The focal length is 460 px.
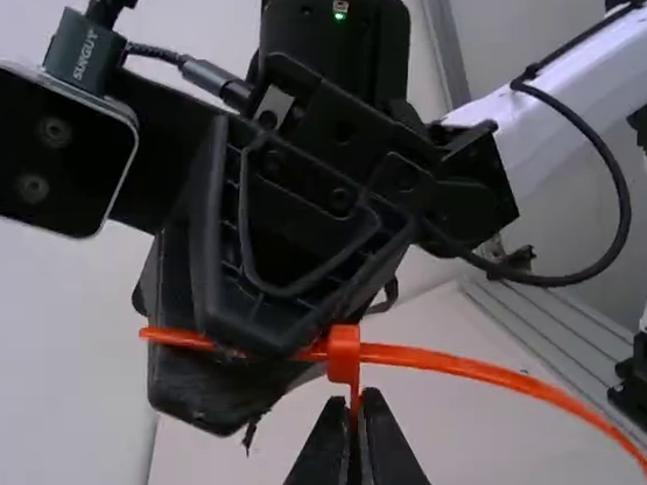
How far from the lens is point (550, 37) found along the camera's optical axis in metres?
0.85

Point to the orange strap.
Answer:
(494, 372)

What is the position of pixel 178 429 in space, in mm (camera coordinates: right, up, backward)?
(-278, -361, -886)

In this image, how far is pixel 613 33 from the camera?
279 millimetres

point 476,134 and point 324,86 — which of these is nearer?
point 324,86

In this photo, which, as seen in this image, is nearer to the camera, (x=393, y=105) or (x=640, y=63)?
(x=393, y=105)

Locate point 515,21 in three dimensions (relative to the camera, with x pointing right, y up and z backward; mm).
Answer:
(357, 411, -825)

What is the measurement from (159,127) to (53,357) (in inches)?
28.01

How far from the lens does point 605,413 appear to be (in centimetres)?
55.5

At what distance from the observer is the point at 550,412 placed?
60.7 cm

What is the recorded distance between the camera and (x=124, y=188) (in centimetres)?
15.7

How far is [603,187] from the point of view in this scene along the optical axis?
3.191ft

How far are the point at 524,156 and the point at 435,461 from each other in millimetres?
503

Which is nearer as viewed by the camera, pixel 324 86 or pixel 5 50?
pixel 324 86

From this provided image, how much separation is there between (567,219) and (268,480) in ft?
2.64

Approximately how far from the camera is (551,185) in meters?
0.94

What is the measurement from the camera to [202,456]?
794 mm

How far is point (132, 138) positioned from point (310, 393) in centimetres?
75.7
